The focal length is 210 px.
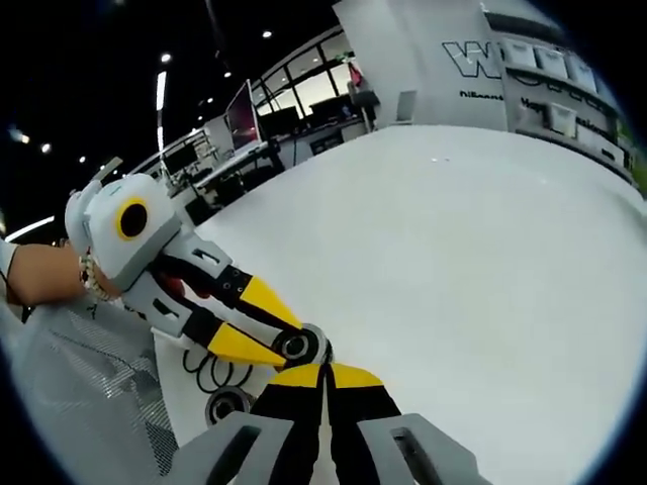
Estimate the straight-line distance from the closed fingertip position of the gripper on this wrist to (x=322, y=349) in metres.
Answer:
0.007

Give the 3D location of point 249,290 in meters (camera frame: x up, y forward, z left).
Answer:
(-0.022, 0.137, 0.052)

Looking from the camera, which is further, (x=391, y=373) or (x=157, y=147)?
(x=157, y=147)

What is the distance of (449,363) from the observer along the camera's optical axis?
109 millimetres

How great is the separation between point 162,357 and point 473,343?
306mm

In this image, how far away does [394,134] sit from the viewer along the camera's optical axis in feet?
2.386

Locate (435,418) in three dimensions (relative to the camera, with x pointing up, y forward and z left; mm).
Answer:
(-93, 85, -63)

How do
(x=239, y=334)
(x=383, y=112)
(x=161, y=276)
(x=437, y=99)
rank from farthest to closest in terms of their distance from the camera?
(x=383, y=112)
(x=437, y=99)
(x=161, y=276)
(x=239, y=334)

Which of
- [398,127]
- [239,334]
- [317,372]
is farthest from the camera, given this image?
[398,127]

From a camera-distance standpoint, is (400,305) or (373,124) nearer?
(400,305)

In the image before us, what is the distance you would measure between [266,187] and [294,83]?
405.0cm

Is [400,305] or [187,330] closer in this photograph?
[187,330]

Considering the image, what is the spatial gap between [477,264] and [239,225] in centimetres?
39.2

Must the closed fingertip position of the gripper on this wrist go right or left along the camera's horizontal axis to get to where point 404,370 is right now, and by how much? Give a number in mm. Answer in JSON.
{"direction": "right", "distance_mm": 46}

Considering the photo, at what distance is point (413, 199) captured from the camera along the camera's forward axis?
0.911 ft

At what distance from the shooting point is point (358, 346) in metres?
0.142

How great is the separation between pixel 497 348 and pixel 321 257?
191 mm

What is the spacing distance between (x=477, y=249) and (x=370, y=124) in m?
2.534

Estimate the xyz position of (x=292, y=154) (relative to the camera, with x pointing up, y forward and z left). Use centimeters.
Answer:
(101.9, 190.7, 32.6)

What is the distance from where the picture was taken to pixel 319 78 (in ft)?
8.994

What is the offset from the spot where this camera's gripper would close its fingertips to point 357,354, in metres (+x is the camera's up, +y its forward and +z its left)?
(-0.005, 0.012, -0.018)

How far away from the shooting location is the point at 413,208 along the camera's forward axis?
258 millimetres

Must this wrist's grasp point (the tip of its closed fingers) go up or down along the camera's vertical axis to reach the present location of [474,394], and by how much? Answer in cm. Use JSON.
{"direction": "down", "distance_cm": 2.0}

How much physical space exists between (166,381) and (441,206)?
385 millimetres

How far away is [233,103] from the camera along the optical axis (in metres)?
0.636

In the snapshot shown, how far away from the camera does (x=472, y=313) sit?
128 mm

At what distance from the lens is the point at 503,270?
14.3 cm
